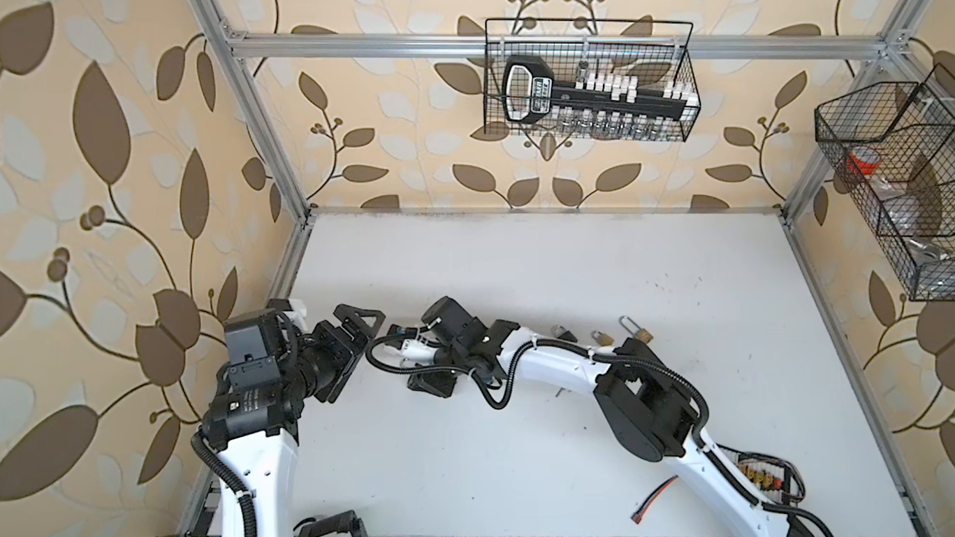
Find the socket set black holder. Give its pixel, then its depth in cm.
(608, 98), 83.9 cm
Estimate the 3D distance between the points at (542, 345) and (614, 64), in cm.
57.4
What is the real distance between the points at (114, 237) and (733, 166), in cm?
115.1
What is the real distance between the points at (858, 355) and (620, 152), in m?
0.637
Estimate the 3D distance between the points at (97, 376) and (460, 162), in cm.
74.6
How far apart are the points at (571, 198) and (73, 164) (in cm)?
90.9
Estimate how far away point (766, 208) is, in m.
1.262
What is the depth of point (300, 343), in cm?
65.1
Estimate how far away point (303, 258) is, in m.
1.161
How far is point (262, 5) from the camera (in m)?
0.898
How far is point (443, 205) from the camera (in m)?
1.270
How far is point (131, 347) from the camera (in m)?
0.742
